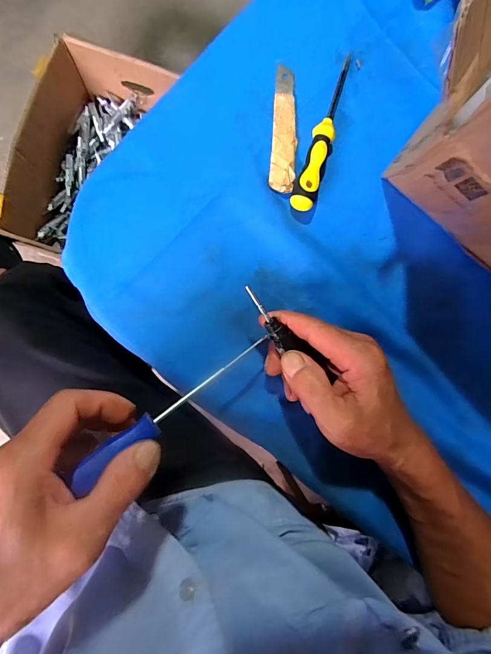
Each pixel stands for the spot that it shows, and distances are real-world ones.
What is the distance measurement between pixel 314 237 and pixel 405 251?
0.296ft

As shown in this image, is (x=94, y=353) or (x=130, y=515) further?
(x=94, y=353)

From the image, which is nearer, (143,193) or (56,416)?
(56,416)

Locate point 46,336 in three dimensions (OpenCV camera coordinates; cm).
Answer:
(-17.7, 0.9, 32.0)

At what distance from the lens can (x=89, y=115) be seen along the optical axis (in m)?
0.865

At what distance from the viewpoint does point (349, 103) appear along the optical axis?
13.36 inches

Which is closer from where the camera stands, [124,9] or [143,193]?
[143,193]

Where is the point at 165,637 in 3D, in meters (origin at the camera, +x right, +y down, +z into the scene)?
(-0.058, 0.223, 0.258)

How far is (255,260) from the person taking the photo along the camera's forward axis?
0.323 metres

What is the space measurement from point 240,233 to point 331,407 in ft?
0.556

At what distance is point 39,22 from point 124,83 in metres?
0.377

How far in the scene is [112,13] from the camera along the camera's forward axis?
0.946 metres

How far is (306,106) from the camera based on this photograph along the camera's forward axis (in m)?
0.331

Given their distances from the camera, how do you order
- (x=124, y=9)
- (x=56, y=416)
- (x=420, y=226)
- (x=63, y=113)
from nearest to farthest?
(x=56, y=416) < (x=420, y=226) < (x=63, y=113) < (x=124, y=9)

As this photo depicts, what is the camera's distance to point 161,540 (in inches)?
11.85

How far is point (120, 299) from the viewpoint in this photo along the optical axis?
1.002 feet

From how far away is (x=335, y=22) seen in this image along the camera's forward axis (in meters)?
0.340

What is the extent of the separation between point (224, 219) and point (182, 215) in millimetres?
37

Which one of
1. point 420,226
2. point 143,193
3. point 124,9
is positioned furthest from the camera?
point 124,9

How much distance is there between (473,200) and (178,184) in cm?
24.0

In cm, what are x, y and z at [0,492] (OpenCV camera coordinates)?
(-12.5, 8.5, 18.2)

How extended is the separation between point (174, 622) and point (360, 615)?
0.140 meters

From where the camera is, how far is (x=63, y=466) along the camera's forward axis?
0.799 ft
